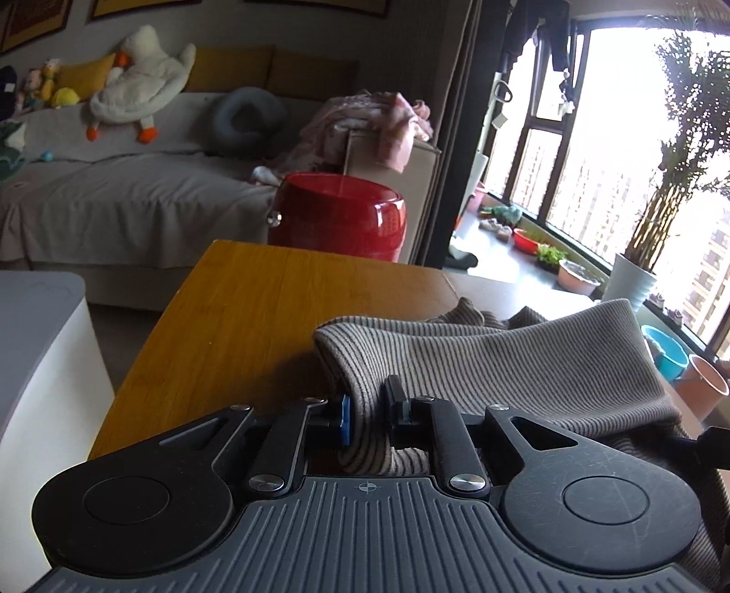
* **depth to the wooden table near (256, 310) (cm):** 26.8
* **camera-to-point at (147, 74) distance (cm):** 103.9
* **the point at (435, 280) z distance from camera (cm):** 38.6
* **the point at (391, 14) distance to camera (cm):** 121.6
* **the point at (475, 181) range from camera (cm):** 175.9
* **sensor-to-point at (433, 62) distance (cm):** 94.3
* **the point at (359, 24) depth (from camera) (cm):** 123.2
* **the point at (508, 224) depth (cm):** 300.4
